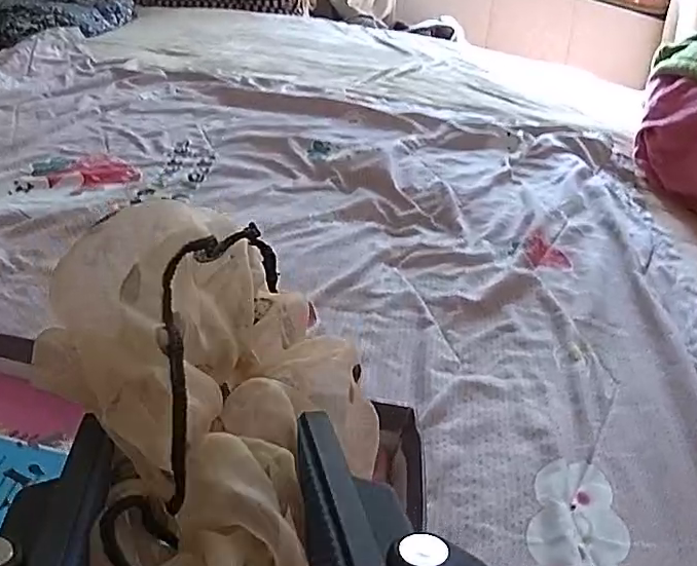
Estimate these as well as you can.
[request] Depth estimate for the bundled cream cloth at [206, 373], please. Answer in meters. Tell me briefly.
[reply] The bundled cream cloth at [206, 373] appears at a camera distance of 0.113 meters.
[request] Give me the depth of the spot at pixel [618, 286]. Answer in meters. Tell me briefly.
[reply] Seen from the camera, the spot at pixel [618, 286] lies at a depth of 0.543 meters.
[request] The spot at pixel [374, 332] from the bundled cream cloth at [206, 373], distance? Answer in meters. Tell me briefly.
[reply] The spot at pixel [374, 332] and the bundled cream cloth at [206, 373] are 0.344 meters apart.
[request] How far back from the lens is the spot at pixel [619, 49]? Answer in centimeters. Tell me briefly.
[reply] The distance from the camera to the spot at pixel [619, 49] is 264.0 centimeters.
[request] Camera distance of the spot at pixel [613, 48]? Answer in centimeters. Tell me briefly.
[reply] The camera sees the spot at pixel [613, 48] at a depth of 264.1 centimeters.
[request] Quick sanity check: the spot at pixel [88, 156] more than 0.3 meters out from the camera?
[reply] yes
